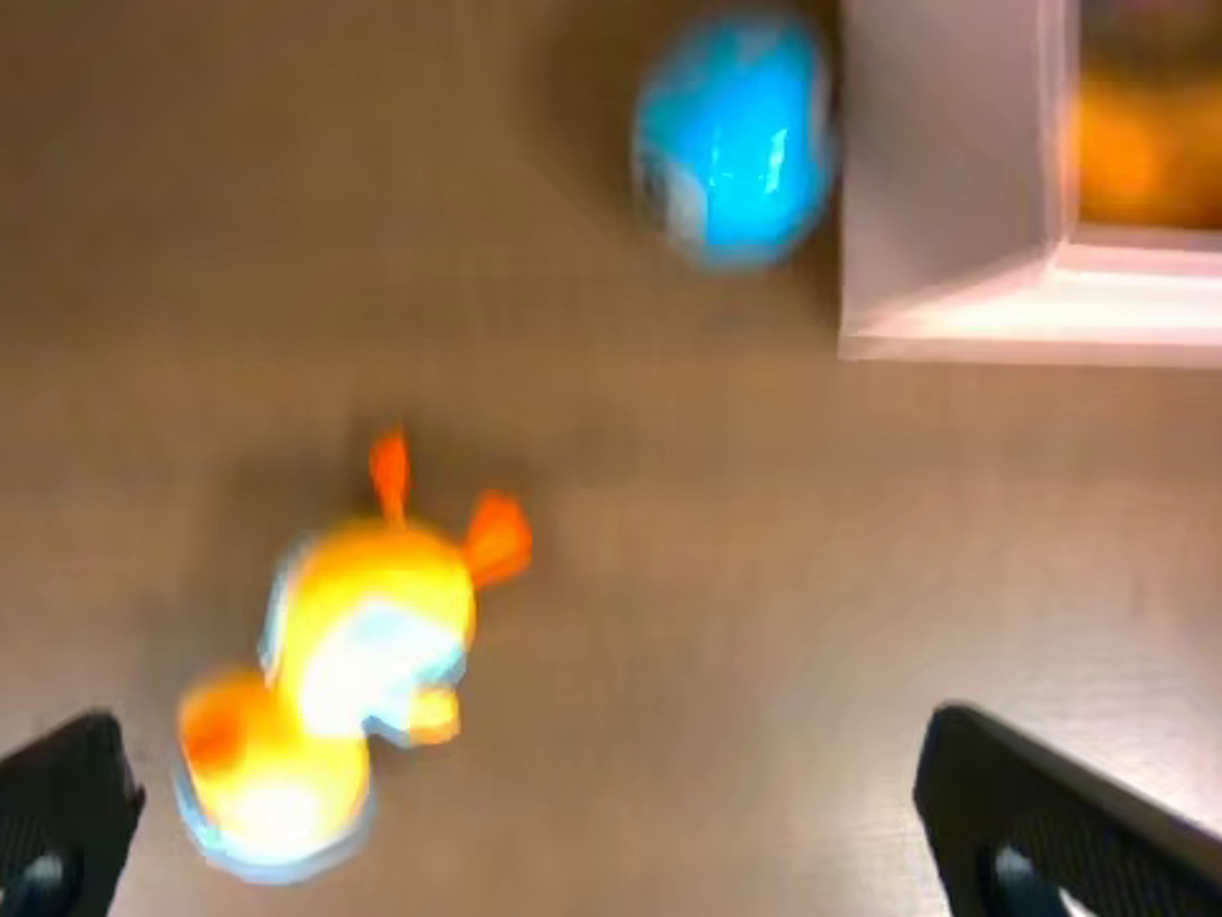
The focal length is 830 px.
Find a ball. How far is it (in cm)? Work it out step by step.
Position in the image: (739, 141)
Opposite edges: (632, 138), (836, 138)
Apparent size = 836 - 632 = 204 px
True size ≈ 5.6 cm
Depth = focal length × true size / apparent size = 830 × 5.6 / 204 = 22.8 cm
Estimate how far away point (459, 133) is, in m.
0.268
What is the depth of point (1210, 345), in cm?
27.5
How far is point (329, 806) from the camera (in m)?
0.222
